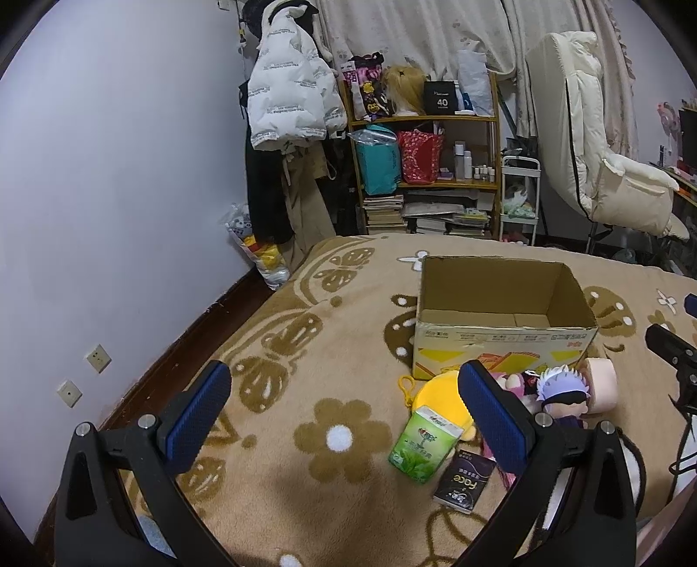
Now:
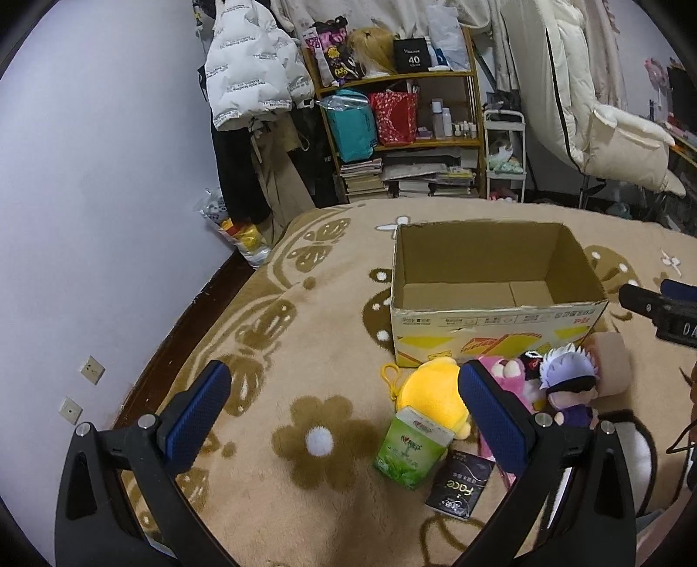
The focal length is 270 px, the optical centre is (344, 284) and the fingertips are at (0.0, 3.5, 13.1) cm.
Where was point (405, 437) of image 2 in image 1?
[422, 429]
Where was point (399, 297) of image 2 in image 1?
[421, 316]
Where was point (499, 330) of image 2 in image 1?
[504, 347]
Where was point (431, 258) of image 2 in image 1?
[448, 287]
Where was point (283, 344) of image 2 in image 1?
[309, 353]
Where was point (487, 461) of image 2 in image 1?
[489, 461]
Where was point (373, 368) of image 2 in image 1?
[391, 379]
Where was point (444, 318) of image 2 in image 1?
[460, 332]
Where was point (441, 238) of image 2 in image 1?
[458, 270]
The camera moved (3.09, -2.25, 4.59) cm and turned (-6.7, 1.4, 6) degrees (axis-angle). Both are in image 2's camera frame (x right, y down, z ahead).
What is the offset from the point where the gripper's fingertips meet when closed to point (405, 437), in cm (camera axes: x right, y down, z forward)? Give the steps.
Match in image 1: (422, 429)
Lens distortion: significant, but it mostly cancels in the depth
With the camera's turn undone = (422, 429) rotated by (6.7, -1.4, -6) degrees = (423, 382)
Shift in y = 382 - 437 = -55 px
Pixels from centre = 382 - 284 = 98 px
Depth = (focal length · move down - pixels from centre · move ahead) / shift = (270 · (-2.25) - 98 · 4.59) / (-55) = (-607.5 - 449.82) / (-55) = -1057.32 / (-55) = 19.2 cm
Right of the camera ≈ 5.1 cm
Down from the camera ≈ 12.5 cm
From the fingertips = (right, down, depth) - fingertips = (5.1, 12.5, 19.2) - (0.0, 3.5, 13.1) = (5.1, 9.0, 6.1) cm
Between the fingers? no
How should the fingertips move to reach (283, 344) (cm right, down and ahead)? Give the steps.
Match in image 1: (309, 353)
Lens distortion: small
With the camera's turn undone = (309, 353) rotated by (6.7, -1.4, -6) degrees = (309, 324)
Shift in x = 309 - 283 = 26 px
Pixels from centre = 309 - 344 = -35 px
Depth = (focal length · move right - pixels from centre · move ahead) / shift = (270 · 3.09 - (-35) · 4.59) / 26 = (834.3 - (-160.65)) / 26 = 994.95 / 26 = 38.3 cm
Right of the camera ≈ -9.0 cm
Down from the camera ≈ 8.8 cm
From the fingertips = (right, down, depth) - fingertips = (-9.0, 8.8, 38.3) - (0.0, 3.5, 13.1) = (-9.0, 5.3, 25.2) cm
Between the fingers? no
